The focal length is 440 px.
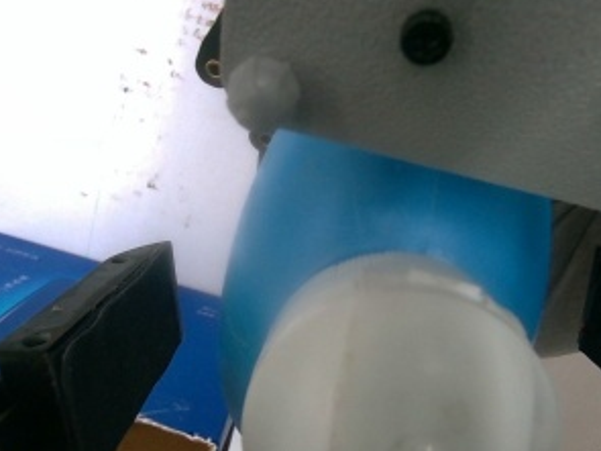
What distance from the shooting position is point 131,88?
357 millimetres

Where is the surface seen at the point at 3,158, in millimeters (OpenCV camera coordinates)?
(-242, -55, 380)

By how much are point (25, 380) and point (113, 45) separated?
13.54 inches

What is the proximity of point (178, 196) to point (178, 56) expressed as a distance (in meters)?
0.110

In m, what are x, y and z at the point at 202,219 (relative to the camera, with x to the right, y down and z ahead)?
(-0.081, -0.005, 0.379)

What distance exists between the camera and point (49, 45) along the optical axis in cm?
35.4

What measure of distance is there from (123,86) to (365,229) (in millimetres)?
340

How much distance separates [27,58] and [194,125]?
136mm

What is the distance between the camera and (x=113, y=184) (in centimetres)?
37.8

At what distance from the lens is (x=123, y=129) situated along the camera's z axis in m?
0.366

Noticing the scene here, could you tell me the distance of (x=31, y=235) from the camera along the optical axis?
39.5cm

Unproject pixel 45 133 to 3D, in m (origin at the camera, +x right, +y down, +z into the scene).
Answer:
(-0.204, -0.074, 0.372)

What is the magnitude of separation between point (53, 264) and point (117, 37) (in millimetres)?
184

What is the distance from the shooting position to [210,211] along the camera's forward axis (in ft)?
1.238

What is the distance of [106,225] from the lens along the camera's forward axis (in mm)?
387

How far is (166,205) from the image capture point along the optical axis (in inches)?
14.92

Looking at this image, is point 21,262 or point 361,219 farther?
point 21,262

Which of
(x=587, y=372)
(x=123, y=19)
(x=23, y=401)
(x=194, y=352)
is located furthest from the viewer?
(x=587, y=372)

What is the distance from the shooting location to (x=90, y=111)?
364 millimetres

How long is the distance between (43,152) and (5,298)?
0.129m

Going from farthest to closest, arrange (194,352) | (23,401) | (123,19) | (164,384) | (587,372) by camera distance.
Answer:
(587,372), (123,19), (194,352), (164,384), (23,401)

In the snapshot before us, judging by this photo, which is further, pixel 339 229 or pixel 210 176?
pixel 210 176

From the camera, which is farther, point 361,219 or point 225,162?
point 225,162
